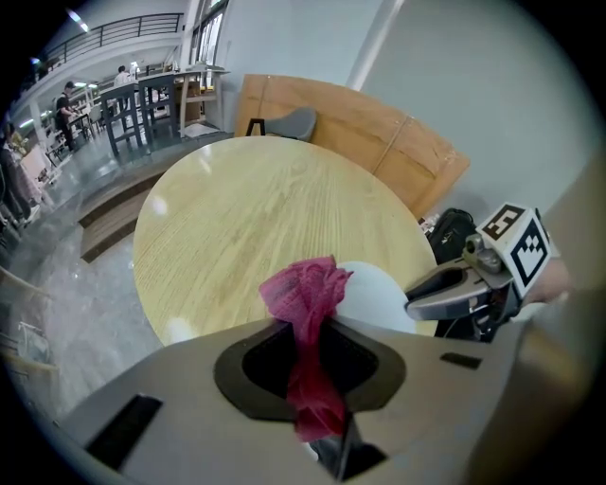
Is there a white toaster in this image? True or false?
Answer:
False
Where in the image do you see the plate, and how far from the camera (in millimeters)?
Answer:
(375, 297), 161 millimetres
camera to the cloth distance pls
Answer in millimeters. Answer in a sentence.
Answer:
The camera is 83 millimetres from the cloth.
